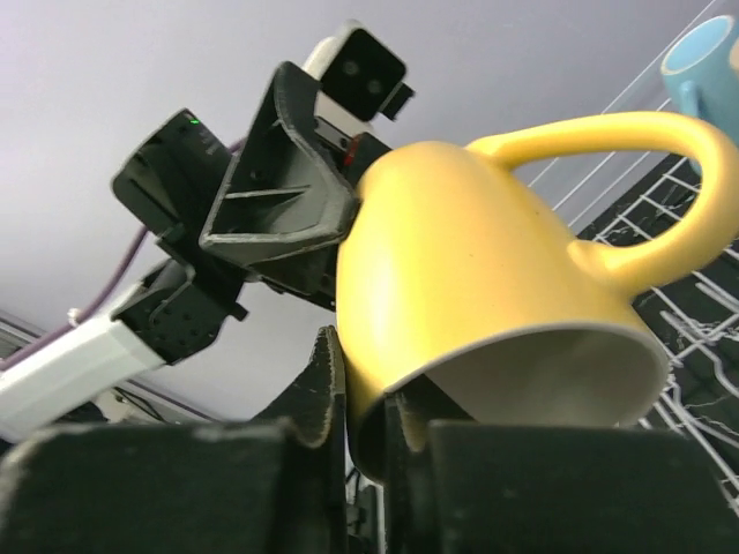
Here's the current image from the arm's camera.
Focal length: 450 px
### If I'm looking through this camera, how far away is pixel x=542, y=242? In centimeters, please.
10.8 cm

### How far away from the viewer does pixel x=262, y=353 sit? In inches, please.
30.7 in

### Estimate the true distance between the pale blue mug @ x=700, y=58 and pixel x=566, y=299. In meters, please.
0.396 m

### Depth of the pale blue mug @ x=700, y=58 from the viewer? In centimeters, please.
36.2 cm

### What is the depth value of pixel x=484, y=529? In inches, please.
1.2 in

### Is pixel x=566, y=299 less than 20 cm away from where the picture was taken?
yes

